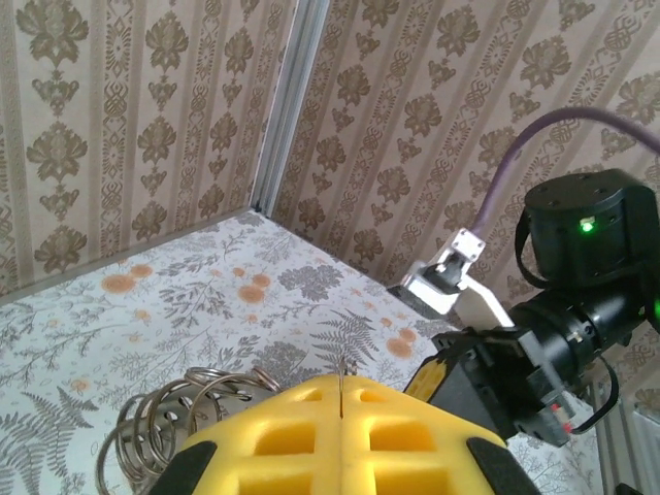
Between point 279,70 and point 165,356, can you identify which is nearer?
point 165,356

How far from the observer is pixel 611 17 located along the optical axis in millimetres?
540

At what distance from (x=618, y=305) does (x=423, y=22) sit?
554 millimetres

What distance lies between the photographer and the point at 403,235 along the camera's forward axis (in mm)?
780

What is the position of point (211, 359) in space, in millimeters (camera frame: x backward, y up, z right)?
(-486, -135, -147)

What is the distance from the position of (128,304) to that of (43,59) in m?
0.29

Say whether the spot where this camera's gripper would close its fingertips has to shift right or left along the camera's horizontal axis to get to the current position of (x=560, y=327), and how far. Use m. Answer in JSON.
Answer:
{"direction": "right", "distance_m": 0.147}

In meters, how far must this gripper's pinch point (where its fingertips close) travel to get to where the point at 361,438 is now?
0.03

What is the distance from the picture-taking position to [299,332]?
1.877 ft

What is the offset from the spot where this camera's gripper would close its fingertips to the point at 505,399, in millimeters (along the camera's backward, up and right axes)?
(-161, -62, 108)

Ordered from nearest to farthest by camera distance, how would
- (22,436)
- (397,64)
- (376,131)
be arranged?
(22,436)
(397,64)
(376,131)

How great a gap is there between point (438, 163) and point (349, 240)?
24.4cm

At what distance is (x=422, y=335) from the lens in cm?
65.7

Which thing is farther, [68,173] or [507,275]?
[507,275]

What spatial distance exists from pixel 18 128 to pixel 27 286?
20.8 cm

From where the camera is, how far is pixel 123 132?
0.53m

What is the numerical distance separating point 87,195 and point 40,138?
10.0cm

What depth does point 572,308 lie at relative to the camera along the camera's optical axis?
0.27 metres

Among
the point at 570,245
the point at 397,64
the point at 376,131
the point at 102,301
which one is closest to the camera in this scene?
the point at 570,245

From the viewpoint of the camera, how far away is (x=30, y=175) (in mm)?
451

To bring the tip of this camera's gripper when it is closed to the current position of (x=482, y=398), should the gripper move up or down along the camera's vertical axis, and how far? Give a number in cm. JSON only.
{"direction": "down", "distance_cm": 5.9}

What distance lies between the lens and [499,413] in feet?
0.82

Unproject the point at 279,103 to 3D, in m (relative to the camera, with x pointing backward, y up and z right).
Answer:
(-0.784, 0.283, -0.105)

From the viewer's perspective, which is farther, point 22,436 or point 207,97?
point 207,97

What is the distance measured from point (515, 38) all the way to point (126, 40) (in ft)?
1.76

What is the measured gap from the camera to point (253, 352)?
1.693 ft

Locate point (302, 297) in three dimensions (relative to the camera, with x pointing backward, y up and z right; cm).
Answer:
(-64.4, -7.9, -4.9)
